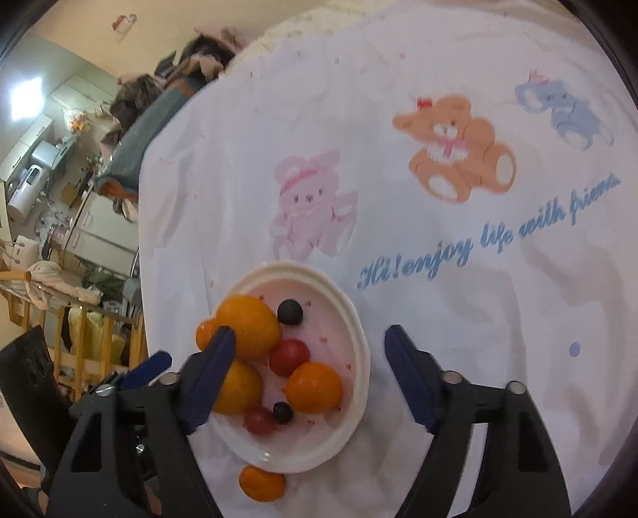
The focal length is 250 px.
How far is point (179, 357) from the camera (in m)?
0.286
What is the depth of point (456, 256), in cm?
15.7
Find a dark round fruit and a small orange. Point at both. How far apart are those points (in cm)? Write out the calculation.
Dark round fruit: at (289, 312), depth ≈ 22.0 cm
Small orange: at (313, 389), depth ≈ 16.0 cm
Gap in the image plane ≈ 5.1 cm
Depth gap = 22.0 − 16.0 = 6.0 cm
Straight-line distance = √(gap in the image plane² + depth gap²) = √(5.1² + 6.0²) = 7.9 cm
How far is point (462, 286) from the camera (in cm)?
14.8
